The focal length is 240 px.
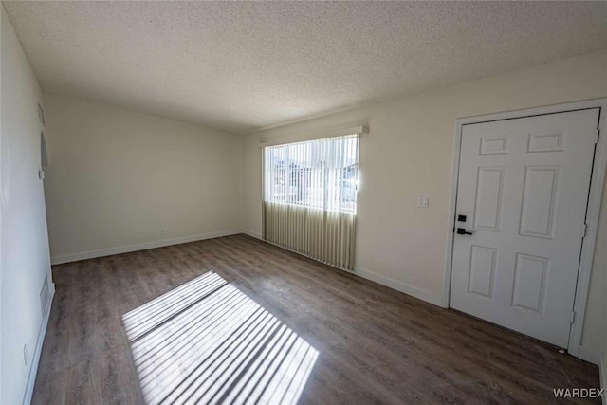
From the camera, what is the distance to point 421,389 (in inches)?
66.2

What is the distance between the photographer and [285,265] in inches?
157

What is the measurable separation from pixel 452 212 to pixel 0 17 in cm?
398

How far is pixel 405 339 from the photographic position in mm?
2201

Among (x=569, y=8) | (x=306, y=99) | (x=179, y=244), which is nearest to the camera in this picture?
(x=569, y=8)

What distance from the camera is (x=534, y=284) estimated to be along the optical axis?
2.21 metres

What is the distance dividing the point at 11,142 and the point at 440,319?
3.97m

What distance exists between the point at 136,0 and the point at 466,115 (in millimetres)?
2959

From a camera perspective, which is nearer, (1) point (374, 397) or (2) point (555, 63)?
(1) point (374, 397)

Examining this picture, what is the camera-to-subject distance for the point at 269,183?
5.14m

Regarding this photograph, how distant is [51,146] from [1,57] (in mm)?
2810

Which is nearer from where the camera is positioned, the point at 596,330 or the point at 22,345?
the point at 22,345

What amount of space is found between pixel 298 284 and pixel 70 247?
3.79 m

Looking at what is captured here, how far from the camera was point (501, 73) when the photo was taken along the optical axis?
2268 millimetres

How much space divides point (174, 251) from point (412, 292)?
4.14m

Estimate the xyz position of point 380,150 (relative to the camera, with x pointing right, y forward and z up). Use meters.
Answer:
(1.03, 3.20, 0.70)

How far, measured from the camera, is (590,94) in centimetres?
190

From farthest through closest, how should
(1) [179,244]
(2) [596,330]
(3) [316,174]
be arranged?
(1) [179,244], (3) [316,174], (2) [596,330]

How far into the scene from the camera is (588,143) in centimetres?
192

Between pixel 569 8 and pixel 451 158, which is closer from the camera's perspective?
pixel 569 8

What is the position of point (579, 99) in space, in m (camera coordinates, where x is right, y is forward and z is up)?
(2.24, 1.94, 0.84)

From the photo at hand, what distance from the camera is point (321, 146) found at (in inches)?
155

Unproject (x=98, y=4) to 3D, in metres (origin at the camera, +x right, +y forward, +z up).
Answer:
(-1.37, 1.60, 1.33)
